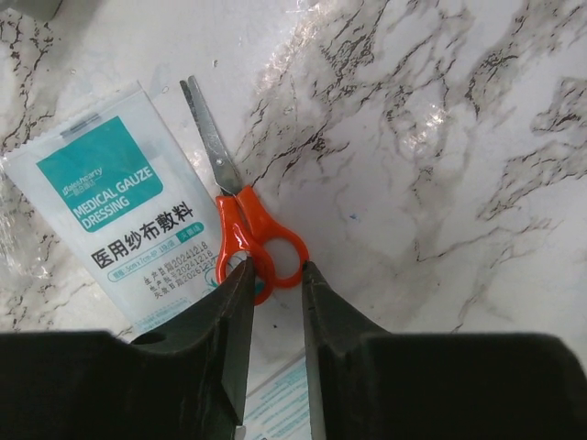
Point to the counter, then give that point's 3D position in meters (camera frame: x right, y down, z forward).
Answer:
(440, 137), at (0.058, -0.035, 0.144)

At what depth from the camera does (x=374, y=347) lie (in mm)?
33

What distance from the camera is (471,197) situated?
0.497ft

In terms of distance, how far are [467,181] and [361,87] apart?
0.194 ft

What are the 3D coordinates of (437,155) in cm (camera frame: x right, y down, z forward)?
(5.8, -2.8, 14.6)

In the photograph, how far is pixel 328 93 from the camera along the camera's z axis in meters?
0.137

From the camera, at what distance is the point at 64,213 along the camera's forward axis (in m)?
0.140

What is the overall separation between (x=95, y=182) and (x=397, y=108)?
12.1 cm

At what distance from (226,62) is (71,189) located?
77mm

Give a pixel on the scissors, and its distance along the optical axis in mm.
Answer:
(248, 220), 144 mm

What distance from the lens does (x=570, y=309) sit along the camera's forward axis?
0.169 metres

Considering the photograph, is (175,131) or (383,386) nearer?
(383,386)

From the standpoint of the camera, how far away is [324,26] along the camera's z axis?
0.431ft

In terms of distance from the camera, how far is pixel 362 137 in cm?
14.2

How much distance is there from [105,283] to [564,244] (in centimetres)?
20.1

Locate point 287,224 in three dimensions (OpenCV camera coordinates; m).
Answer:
(-0.003, 0.000, 0.149)

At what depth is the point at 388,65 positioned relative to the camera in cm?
13.6

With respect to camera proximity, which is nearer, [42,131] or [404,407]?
[404,407]

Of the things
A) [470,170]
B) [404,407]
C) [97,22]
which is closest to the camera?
[404,407]
